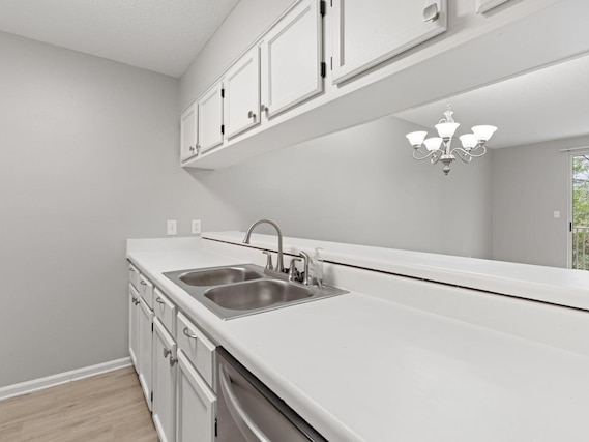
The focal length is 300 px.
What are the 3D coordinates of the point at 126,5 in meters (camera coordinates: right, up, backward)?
(-0.95, 1.22, -1.64)

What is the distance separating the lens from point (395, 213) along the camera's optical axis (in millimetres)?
3967

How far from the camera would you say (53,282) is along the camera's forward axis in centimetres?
207

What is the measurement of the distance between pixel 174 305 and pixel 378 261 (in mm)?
858

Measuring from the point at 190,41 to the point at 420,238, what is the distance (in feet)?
12.1

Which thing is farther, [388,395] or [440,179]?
[440,179]

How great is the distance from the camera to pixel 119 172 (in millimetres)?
2285

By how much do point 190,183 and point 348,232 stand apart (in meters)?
1.82

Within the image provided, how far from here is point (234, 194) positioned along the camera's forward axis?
9.03ft

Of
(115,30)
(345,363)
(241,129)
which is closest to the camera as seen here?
(345,363)

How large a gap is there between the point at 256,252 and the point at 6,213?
1693 mm

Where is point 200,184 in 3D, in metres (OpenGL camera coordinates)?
(-0.84, 0.32, -2.61)

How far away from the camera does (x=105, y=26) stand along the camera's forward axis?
182 centimetres

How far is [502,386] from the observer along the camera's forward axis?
0.58 metres

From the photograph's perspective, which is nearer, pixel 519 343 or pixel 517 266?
pixel 519 343

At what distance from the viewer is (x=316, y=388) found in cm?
56

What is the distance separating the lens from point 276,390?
1.98ft

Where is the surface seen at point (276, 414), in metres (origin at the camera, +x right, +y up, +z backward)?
(-0.04, -0.40, -0.61)

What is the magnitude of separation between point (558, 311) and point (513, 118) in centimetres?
444

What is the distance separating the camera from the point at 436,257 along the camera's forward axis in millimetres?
1249

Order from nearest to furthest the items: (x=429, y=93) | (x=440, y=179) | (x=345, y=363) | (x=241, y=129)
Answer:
(x=345, y=363)
(x=429, y=93)
(x=241, y=129)
(x=440, y=179)

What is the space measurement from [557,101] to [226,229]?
4.04m
